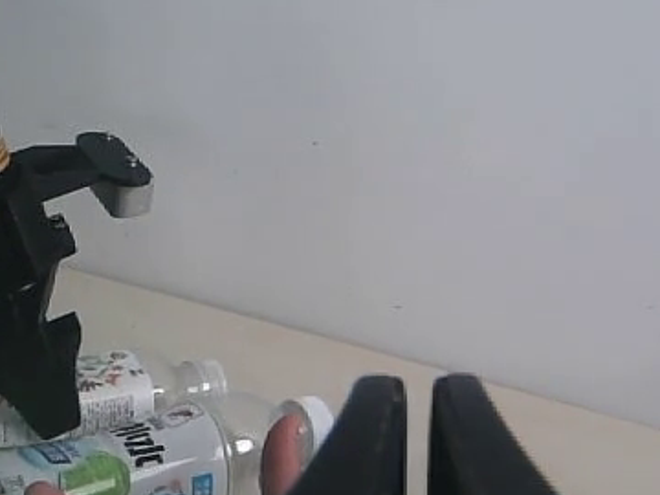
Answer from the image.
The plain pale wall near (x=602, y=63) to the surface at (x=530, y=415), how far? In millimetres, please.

280 millimeters

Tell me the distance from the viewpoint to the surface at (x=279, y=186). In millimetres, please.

749 millimeters

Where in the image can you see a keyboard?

Not in view

